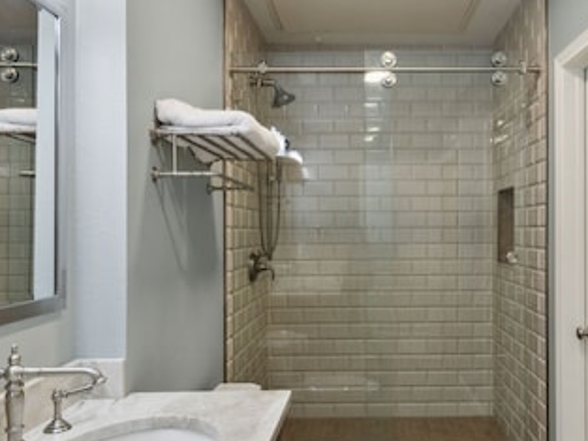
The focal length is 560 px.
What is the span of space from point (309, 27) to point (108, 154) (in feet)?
6.56

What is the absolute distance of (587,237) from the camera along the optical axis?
215 cm

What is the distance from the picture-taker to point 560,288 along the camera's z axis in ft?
7.26

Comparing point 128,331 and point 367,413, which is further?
point 367,413

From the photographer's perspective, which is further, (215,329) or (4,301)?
(215,329)

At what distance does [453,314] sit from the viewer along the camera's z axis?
10.7ft

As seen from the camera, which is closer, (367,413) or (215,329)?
(215,329)

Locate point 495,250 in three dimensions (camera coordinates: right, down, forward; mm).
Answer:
(1184, 177, 3161)

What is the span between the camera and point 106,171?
1616 mm

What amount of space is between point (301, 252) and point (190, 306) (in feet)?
3.97

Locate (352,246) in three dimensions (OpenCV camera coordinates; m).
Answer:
(0.35, 0.15, 3.20)

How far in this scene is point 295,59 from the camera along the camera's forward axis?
3619mm

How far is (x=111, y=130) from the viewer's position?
161cm

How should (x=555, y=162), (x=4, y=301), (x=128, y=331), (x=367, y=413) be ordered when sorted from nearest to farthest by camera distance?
1. (x=4, y=301)
2. (x=128, y=331)
3. (x=555, y=162)
4. (x=367, y=413)

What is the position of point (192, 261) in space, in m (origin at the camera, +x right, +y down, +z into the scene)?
(-0.36, 0.16, 2.17)

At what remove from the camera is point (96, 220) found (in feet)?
5.30

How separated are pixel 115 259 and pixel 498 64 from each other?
91.6 inches

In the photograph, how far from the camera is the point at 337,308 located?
3.24m

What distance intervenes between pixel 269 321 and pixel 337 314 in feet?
1.32

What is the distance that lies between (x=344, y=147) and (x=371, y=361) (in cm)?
126

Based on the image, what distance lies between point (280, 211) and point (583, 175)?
1688mm

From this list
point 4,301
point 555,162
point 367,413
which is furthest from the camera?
point 367,413

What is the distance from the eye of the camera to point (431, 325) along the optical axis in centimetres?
327
